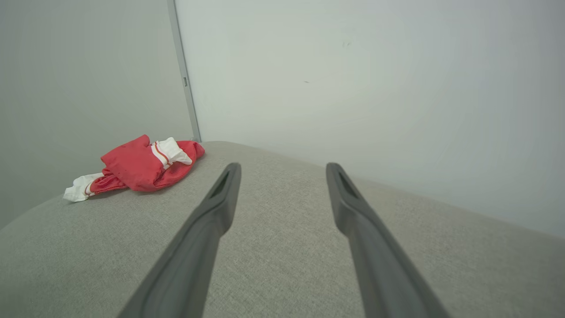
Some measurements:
Q: Is the camera more than 800 millimeters away from point (514, 184)?
A: no
Q: How far is point (465, 63) from me, looking through this camera?
A: 386 millimeters
Q: How far does point (514, 184) sit from point (465, 63)?
A: 252 millimeters
Q: how about point (273, 198), is it farther than 170 millimeters from the camera
A: yes
Q: What distance is point (387, 30) from the camera at?
A: 446 millimeters
